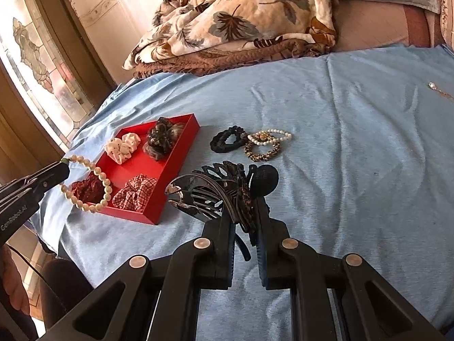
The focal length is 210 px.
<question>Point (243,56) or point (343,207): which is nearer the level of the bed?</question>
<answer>Point (343,207).</answer>
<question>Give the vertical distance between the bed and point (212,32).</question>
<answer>13.2 centimeters.</answer>
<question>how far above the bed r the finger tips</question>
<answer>11.8 centimeters.</answer>
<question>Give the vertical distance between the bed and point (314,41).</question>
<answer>4.0 centimeters.</answer>
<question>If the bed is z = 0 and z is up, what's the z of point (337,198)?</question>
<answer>0.0 centimeters.</answer>
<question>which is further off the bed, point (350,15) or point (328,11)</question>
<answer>Point (328,11).</answer>
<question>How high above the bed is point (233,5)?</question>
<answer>19.4 centimeters.</answer>
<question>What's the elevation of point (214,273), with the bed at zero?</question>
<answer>15.5 centimeters.</answer>
